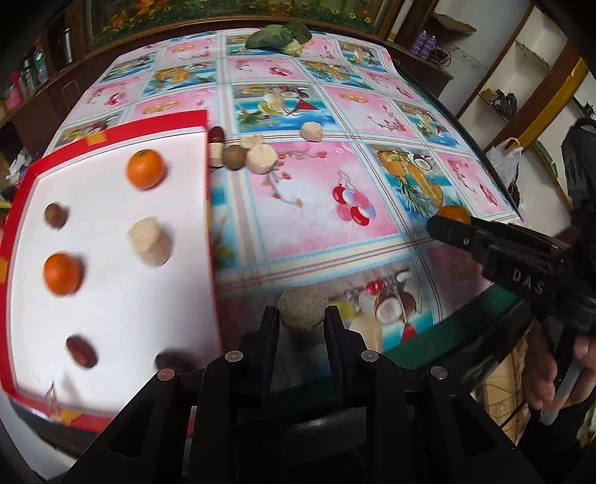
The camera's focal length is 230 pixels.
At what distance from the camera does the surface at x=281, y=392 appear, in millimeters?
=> 133 mm.
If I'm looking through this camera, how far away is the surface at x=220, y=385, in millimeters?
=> 61 mm.
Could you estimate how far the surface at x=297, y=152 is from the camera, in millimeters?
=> 226 mm.
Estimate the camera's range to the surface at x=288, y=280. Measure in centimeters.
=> 16.8 cm.
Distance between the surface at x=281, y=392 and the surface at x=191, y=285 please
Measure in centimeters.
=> 9.5 cm.
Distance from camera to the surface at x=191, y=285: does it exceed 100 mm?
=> Yes.
